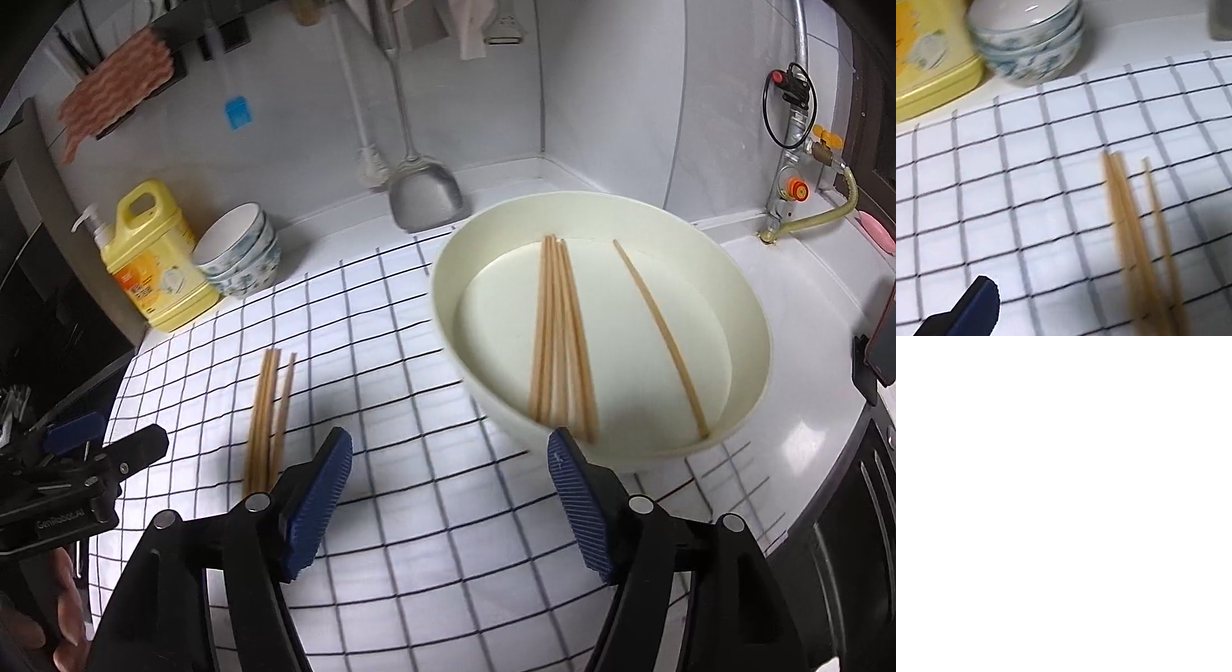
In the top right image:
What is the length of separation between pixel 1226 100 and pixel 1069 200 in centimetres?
19.5

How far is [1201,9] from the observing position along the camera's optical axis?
1.423ft

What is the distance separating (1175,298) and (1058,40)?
0.25 metres

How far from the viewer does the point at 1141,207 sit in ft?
0.90

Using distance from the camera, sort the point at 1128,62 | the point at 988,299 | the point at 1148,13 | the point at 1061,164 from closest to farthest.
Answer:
the point at 988,299
the point at 1061,164
the point at 1128,62
the point at 1148,13

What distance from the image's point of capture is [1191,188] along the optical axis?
0.909 ft

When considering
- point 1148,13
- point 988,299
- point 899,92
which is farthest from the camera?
point 1148,13

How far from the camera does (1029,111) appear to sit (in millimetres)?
341

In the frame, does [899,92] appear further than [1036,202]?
Yes

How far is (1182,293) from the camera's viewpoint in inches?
8.94

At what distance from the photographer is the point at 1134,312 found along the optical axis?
22.5 cm

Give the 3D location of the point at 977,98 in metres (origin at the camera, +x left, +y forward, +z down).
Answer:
(0.101, 0.384, -0.079)

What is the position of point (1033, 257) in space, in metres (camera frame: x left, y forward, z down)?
(0.025, 0.263, 0.068)

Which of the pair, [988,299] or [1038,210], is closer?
[988,299]

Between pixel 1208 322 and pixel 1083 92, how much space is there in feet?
0.80

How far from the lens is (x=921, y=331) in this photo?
0.266 feet

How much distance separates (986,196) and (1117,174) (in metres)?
0.12

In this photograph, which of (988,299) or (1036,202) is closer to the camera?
(988,299)

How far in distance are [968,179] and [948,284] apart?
9.9 cm

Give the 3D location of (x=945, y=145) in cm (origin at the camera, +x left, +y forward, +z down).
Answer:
(12.0, 33.4, -2.3)

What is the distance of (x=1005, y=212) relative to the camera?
0.29m

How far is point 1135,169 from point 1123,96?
8.5 cm

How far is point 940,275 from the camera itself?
0.26m
